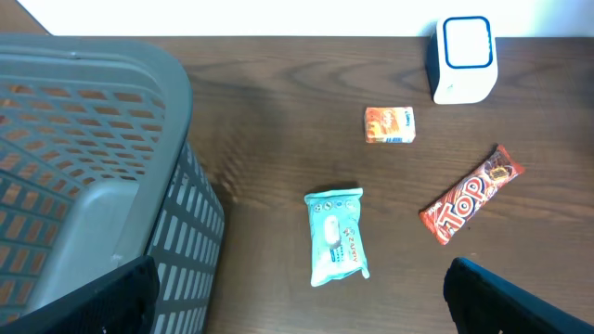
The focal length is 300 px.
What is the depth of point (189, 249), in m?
0.29
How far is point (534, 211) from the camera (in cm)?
43.4
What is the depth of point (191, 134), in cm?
52.2
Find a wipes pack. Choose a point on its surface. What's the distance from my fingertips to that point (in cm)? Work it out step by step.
Where the fingertips would meet: at (295, 274), depth ≈ 9.5 cm
Wipes pack: at (339, 259), depth ≈ 39.2 cm
Ahead = object depth - fingertip depth = 39.2 - 9.5 = 29.7 cm
Right of the fingertips ≈ 5.3 cm
Down from the fingertips ≈ 8.5 cm
Straight-line distance = √(ahead² + right² + down²) = √(29.7² + 5.3² + 8.5²) = 31.3 cm
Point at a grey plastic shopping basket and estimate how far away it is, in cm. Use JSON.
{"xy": [108, 199], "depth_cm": 46.0}
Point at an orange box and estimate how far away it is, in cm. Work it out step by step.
Pixel: (391, 120)
Edges: (365, 124), (414, 124)
Size in pixels = 414 - 365 = 49 px
Physical size ≈ 7.6 cm
Depth = focal length × physical size / size in pixels = 300 × 7.6 / 49 = 46.5 cm
